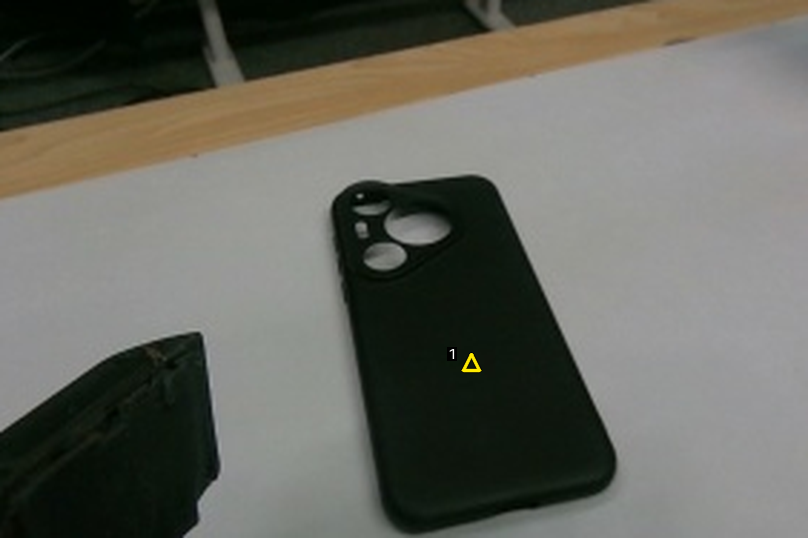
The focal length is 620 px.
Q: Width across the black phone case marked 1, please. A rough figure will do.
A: approximately 3 inches
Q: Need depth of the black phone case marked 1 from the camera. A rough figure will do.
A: approximately 9 inches
